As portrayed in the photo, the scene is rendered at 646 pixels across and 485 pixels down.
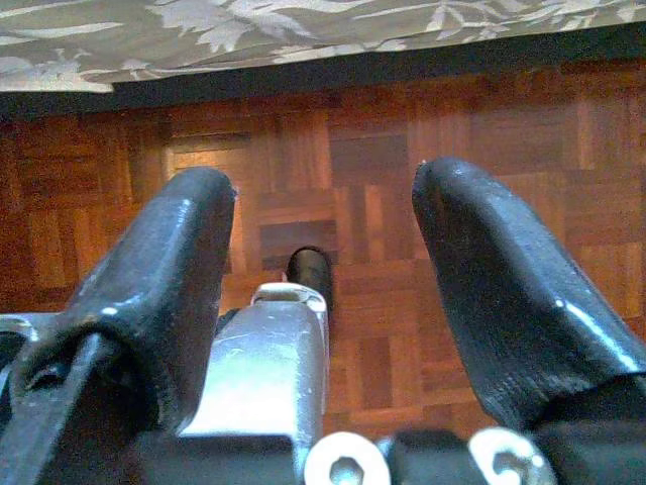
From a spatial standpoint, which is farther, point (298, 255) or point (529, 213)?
point (298, 255)

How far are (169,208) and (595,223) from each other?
80.6cm

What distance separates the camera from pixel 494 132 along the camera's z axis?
67.9 centimetres

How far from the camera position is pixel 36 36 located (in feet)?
1.109

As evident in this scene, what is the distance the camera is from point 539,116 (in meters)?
0.680

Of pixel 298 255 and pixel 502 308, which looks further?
pixel 298 255

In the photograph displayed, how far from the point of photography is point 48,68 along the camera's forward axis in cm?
39.8

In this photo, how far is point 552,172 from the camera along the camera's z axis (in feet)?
2.268

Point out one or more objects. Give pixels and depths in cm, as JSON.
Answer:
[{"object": "parquet floor", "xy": [505, 130], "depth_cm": 67.9}]

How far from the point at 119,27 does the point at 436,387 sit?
0.688 m

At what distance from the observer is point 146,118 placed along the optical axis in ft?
2.151

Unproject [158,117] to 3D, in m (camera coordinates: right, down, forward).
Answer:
(-0.274, -0.198, 0.656)

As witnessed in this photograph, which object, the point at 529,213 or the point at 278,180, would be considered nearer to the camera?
the point at 529,213

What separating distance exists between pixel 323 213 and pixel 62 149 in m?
0.445

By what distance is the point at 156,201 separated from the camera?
72 millimetres

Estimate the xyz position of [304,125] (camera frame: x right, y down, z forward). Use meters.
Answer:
(-0.036, -0.185, 0.662)

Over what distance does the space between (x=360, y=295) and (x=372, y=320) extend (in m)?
0.049

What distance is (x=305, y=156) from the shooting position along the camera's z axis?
66.6 cm
